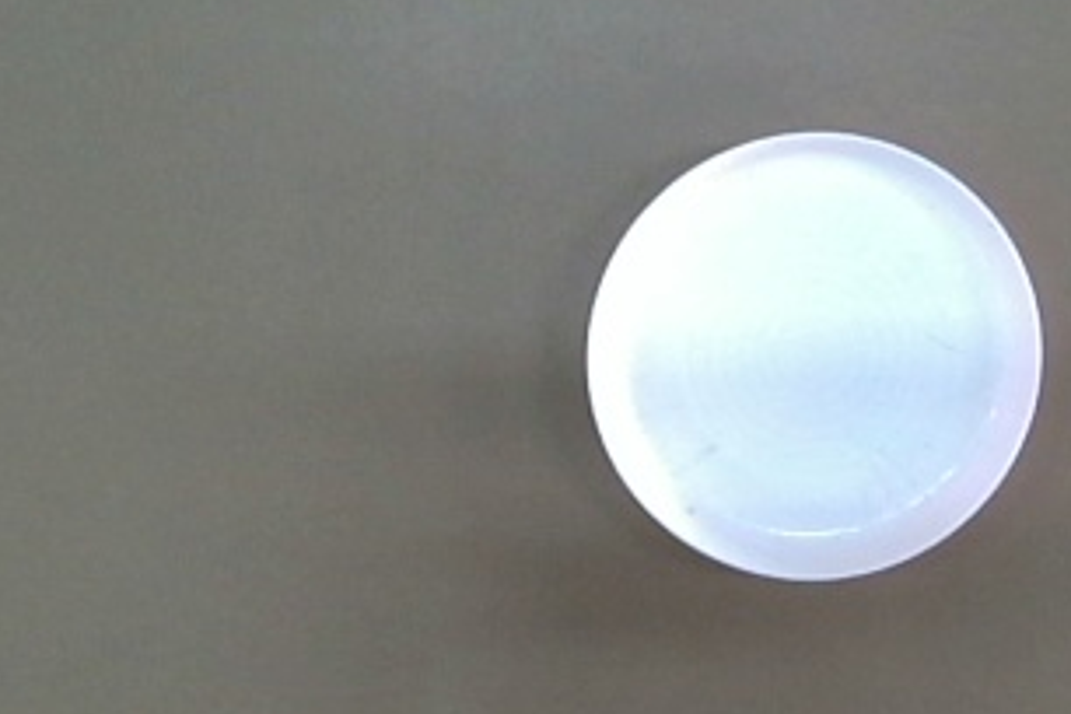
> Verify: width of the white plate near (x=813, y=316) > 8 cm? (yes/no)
yes
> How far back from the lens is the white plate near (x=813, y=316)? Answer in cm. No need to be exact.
about 56 cm
